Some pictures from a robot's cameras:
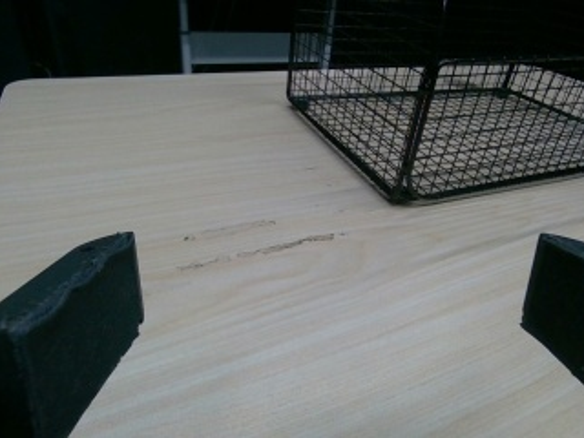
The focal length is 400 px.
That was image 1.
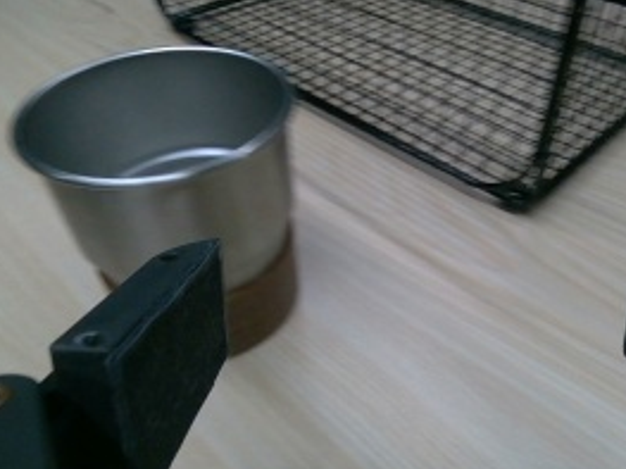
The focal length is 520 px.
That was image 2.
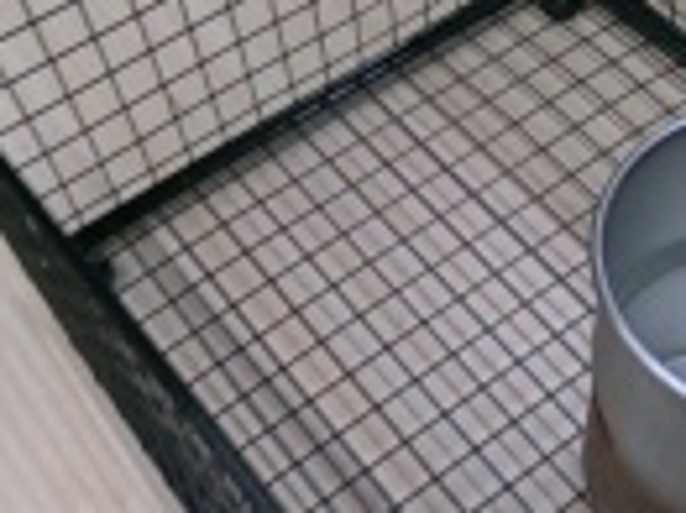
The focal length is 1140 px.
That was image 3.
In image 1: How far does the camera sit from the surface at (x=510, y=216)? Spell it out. Two hundred seventy-nine millimetres
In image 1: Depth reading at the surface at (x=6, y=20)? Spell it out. One thousand two hundred one millimetres
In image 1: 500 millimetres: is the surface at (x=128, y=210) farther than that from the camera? No
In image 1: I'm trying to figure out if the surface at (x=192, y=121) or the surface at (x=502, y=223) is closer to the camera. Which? The surface at (x=502, y=223)
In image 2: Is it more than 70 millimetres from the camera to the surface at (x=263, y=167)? Yes
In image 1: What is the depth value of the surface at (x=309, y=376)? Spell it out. One hundred sixty-six millimetres
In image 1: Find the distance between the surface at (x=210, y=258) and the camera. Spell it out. Two hundred twenty-two millimetres
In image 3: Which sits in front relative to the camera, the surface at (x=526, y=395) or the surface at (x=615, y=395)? The surface at (x=615, y=395)
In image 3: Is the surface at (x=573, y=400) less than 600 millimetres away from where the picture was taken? Yes
